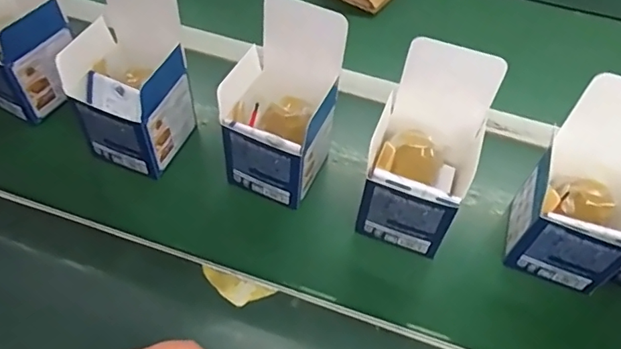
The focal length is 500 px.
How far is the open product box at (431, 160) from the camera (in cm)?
44.9
